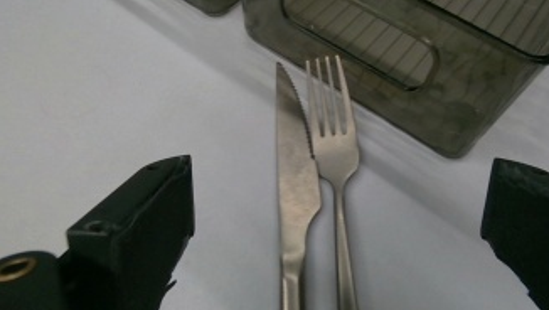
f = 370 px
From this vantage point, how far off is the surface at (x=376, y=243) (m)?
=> 0.17 metres.
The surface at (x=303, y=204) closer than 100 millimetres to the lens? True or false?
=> False.
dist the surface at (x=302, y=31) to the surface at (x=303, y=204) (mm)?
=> 89 millimetres.
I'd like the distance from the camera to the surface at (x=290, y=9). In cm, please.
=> 19 centimetres.
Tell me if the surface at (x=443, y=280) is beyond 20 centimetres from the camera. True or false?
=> False.
